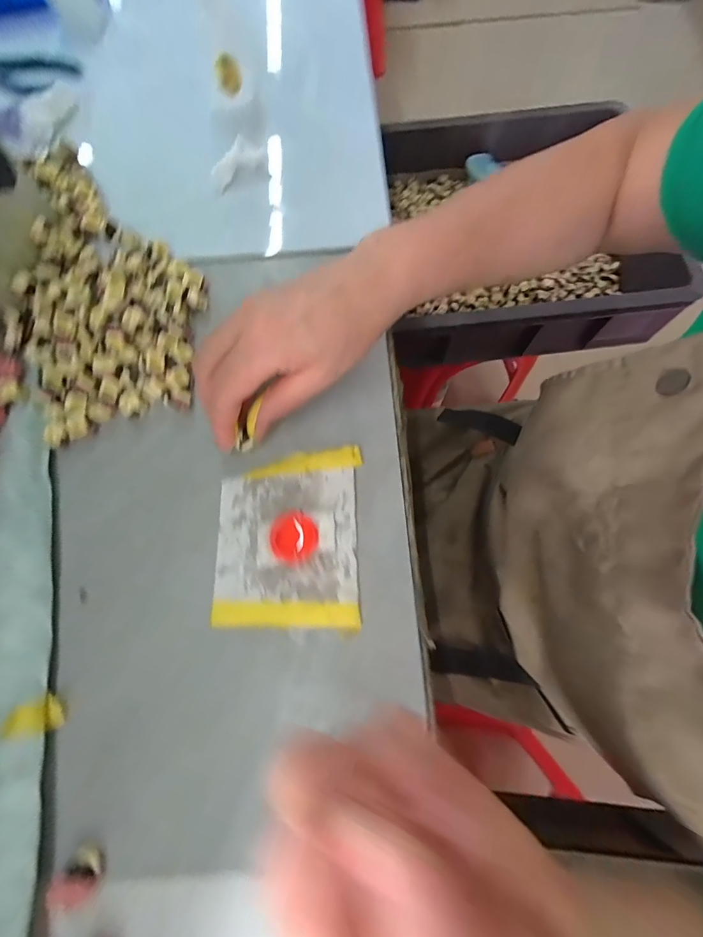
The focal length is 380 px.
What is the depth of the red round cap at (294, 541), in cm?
23.9
